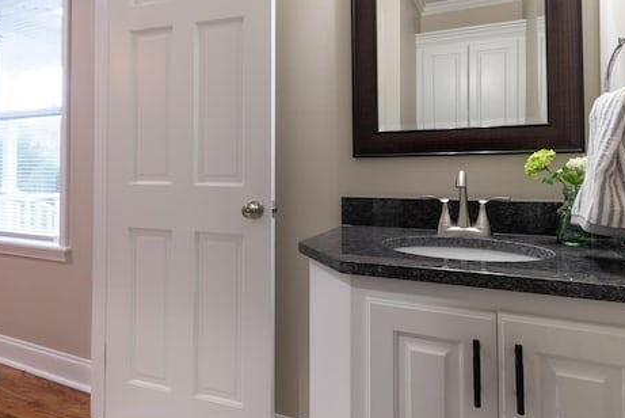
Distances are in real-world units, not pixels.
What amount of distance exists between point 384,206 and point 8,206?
7.41 ft

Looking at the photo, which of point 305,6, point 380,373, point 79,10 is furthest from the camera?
point 79,10

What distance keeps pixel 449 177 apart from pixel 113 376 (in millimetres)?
1580

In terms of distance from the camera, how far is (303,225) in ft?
5.33

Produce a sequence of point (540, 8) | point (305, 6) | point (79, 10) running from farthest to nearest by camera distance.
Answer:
point (79, 10) → point (305, 6) → point (540, 8)

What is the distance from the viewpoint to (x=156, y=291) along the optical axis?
1628 mm

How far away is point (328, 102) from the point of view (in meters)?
1.57

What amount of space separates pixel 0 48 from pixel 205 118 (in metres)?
1.81

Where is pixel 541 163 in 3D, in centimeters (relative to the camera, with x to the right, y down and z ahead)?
(65, -13, 119)

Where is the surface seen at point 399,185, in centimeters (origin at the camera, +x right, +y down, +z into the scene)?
(31, -9, 149)

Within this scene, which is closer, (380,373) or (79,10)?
(380,373)

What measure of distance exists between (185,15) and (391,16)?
79cm

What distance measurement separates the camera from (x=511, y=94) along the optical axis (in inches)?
53.0

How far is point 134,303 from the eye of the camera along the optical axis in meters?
1.67

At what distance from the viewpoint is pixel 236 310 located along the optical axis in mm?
1531

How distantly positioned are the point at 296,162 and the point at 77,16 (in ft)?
4.84

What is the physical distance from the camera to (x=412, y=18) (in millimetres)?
1455

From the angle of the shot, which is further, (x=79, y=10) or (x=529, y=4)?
(x=79, y=10)

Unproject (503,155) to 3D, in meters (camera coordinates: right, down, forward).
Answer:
(0.63, -0.18, 1.37)

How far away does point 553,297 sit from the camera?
81 centimetres

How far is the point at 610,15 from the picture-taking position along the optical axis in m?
1.17

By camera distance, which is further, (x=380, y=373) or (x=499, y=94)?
(x=499, y=94)

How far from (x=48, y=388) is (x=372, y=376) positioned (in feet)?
6.48
